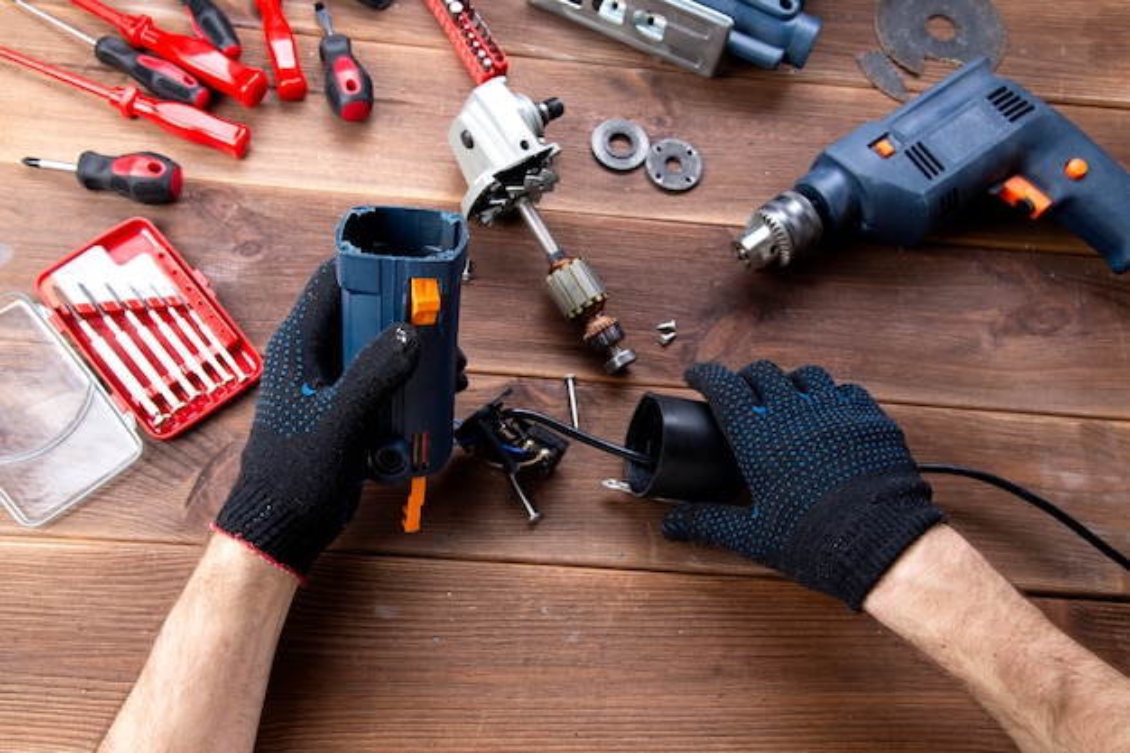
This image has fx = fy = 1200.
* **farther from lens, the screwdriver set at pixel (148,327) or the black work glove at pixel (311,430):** screwdriver set
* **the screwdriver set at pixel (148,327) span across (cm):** 8.9
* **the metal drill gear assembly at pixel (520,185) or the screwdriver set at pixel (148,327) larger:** metal drill gear assembly
